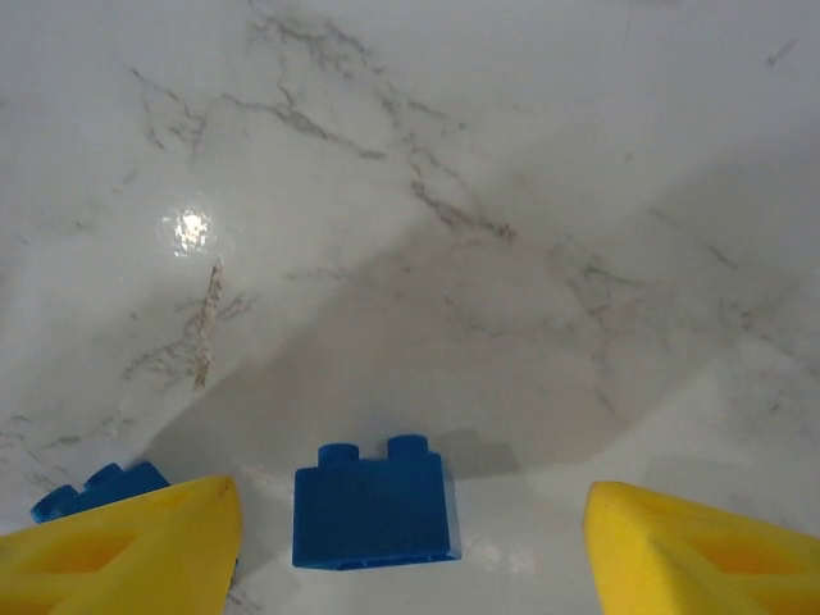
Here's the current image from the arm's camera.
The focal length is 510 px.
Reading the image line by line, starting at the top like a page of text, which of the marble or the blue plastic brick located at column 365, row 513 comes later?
the blue plastic brick

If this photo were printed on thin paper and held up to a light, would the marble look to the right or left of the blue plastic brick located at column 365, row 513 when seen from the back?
left

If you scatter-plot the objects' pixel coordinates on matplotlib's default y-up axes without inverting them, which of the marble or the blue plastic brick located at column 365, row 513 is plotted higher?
the blue plastic brick

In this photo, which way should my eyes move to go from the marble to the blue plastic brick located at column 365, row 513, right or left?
left

